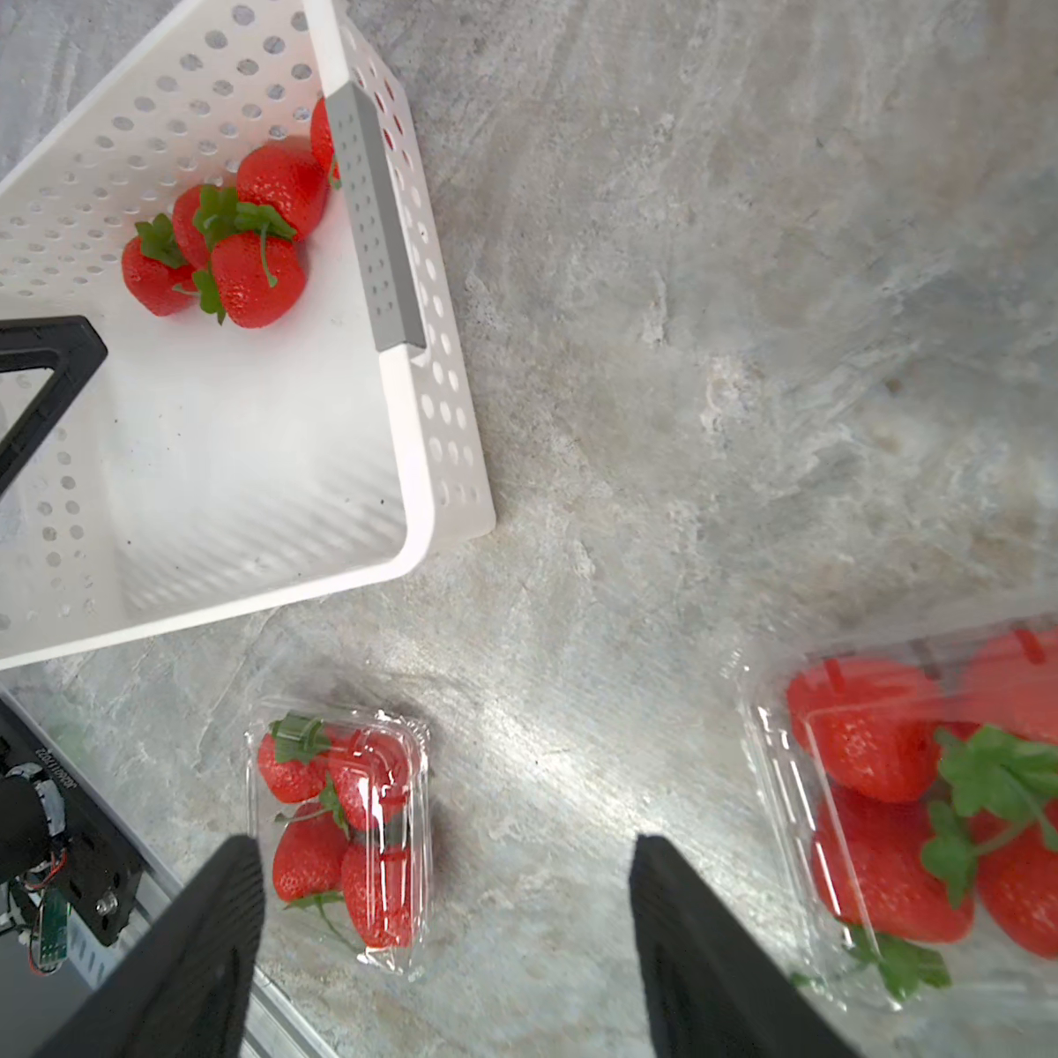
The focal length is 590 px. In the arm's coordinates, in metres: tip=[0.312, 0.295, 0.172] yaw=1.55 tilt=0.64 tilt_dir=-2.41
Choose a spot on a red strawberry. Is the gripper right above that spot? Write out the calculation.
Red strawberry: at (867, 707)
Spot straight below the gripper: (639, 660)
Offset right in the picture ≈ 0.071 m
Offset up in the picture ≈ 0.001 m
Picture right, in the arm's axes = (cos(yaw), sin(yaw)) = (cos(1.55), sin(1.55)) = (0.021, 1.000)
Picture up, in the arm's axes = (-sin(yaw), cos(yaw)) = (-1.000, 0.021)
Move = offset right × picture right + offset up × picture up = 0.071 × (0.021, 1.000) + 0.001 × (-1.000, 0.021) = (0.000, 0.071) m
New position = tip + move = (0.312, 0.295) + (0.000, 0.071) = (0.312, 0.366) m
Distance to move = √(0.000² + 0.071²) = 0.071 m
Lined up (within 0.02 m)? 0.071 ≥ 0.02, so no
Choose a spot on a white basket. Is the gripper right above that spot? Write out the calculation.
White basket: at (256, 468)
Spot straight below the gripper: (639, 660)
Offset right in the picture ≈ -0.202 m
Offset up in the picture ≈ 0.077 m
Picture right, in the arm's axes = (cos(yaw), sin(yaw)) = (cos(1.55), sin(1.55)) = (0.021, 1.000)
Picture up, in the arm's axes = (-sin(yaw), cos(yaw)) = (-1.000, 0.021)
Move = offset right × picture right + offset up × picture up = -0.202 × (0.021, 1.000) + 0.077 × (-1.000, 0.021) = (-0.081, -0.200) m
New position = tip + move = (0.312, 0.295) + (-0.081, -0.200) = (0.231, 0.095) m
Distance to move = √((-0.081)² + (-0.200)²) = 0.216 m
Lined up (within 0.02 m)? 0.216 ≥ 0.02, so no
